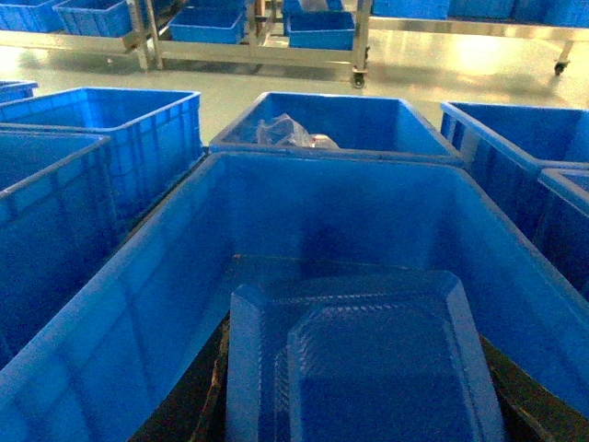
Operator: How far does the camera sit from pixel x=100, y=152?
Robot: 51.1 centimetres
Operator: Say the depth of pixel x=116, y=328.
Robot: 24.6 centimetres
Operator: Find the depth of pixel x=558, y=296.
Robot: 24.8 centimetres
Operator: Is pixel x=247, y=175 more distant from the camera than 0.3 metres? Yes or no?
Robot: yes
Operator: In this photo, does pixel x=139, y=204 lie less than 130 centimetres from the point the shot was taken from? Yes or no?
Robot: yes
